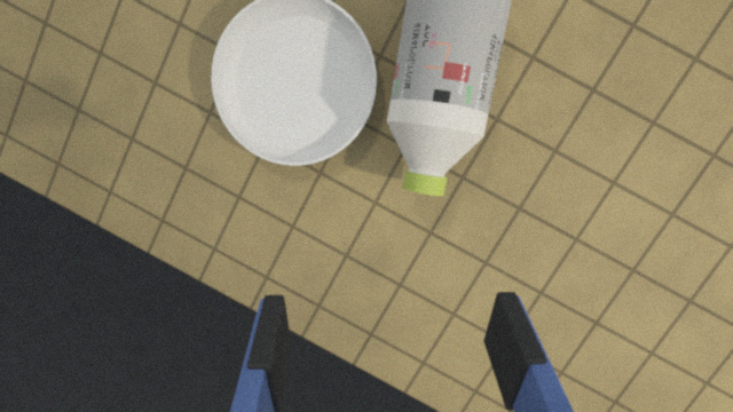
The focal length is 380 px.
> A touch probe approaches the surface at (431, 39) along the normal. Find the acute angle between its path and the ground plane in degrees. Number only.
65
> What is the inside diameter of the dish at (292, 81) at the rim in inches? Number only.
5
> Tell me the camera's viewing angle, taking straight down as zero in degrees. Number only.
10
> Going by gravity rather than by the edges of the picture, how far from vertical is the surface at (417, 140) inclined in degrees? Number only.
47
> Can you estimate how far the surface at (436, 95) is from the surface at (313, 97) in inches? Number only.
4
